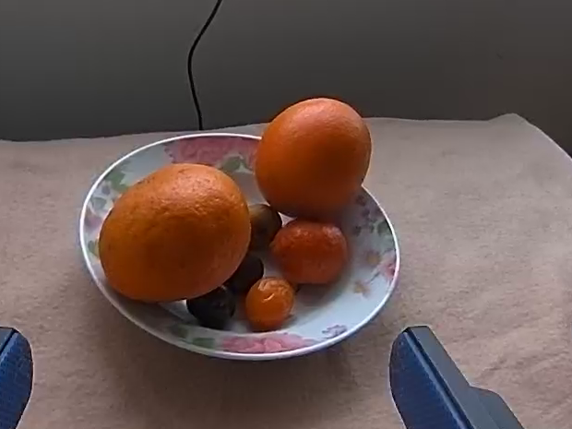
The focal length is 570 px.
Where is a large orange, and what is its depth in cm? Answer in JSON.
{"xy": [173, 238], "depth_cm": 23.8}
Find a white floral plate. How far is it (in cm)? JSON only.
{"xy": [327, 313], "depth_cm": 28.1}
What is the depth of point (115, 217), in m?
0.250
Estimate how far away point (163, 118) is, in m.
0.581
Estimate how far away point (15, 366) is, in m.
0.104
